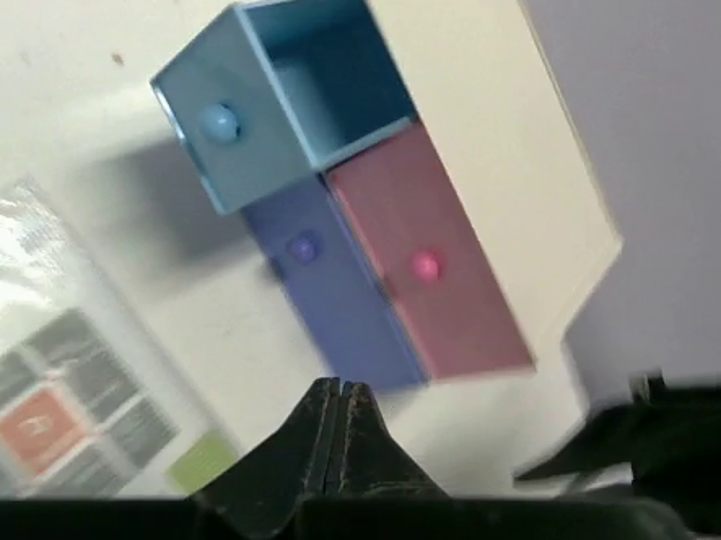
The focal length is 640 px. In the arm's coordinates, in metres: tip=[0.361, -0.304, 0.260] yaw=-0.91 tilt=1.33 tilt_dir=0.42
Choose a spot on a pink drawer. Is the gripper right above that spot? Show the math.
Pink drawer: at (397, 195)
Where the gripper would land: (23, 477)
Error right in the picture ~ 0.136 m
Error up in the picture ~ 0.160 m
Picture right, in the arm's axes = (cos(yaw), sin(yaw)) = (cos(-0.91), sin(-0.91)) = (0.614, -0.790)
Picture up, in the arm's axes = (-sin(yaw), cos(yaw)) = (0.790, 0.614)
Move = error right * picture right + error up * picture up = 0.136 * (0.614, -0.790) + 0.160 * (0.790, 0.614) = (0.210, -0.009) m
New position = tip + move = (0.361, -0.304) + (0.210, -0.009) = (0.571, -0.313) m
Distance to move = sqrt(0.210**2 + (-0.009)**2) = 0.210 m
Lined up (within 0.02 m)? 0.210 >= 0.02, so no
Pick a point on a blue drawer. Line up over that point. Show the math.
Blue drawer: at (297, 225)
Where the gripper would land: (23, 477)
Error right in the picture ~ 0.124 m
Error up in the picture ~ 0.169 m
Picture right, in the arm's axes = (cos(yaw), sin(yaw)) = (cos(-0.91), sin(-0.91)) = (0.614, -0.790)
Picture up, in the arm's axes = (-sin(yaw), cos(yaw)) = (0.790, 0.614)
Move = error right * picture right + error up * picture up = 0.124 * (0.614, -0.790) + 0.169 * (0.790, 0.614) = (0.210, 0.006) m
New position = tip + move = (0.361, -0.304) + (0.210, 0.006) = (0.571, -0.298) m
Distance to move = sqrt(0.210**2 + 0.006**2) = 0.210 m
Lined up to begin with (within 0.02 m)? 0.210 >= 0.02, so no
